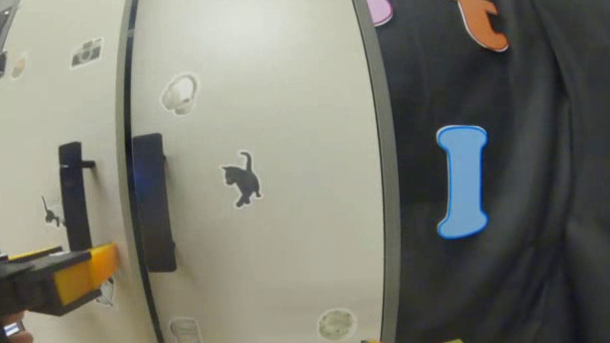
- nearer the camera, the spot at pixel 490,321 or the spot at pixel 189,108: spot at pixel 189,108
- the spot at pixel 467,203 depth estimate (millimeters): 729
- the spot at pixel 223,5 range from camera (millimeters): 305
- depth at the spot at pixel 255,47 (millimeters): 304
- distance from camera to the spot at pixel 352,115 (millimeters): 306
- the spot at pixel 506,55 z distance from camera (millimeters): 730
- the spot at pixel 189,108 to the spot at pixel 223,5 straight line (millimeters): 147
